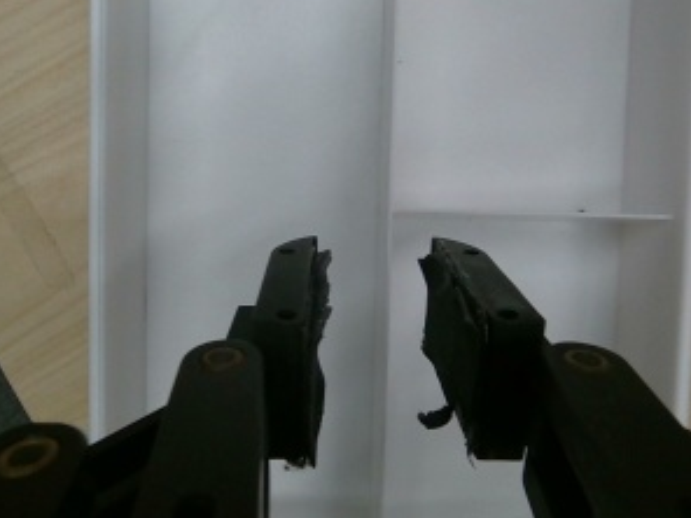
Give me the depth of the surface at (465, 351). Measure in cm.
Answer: around 8.3 centimeters
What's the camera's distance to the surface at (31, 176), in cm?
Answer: around 15.7 centimeters
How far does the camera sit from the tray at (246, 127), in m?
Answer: around 0.158 meters
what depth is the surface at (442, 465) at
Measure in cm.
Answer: around 16.4 centimeters
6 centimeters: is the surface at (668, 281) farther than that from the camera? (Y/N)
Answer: Y
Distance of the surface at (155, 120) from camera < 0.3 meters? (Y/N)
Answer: Y
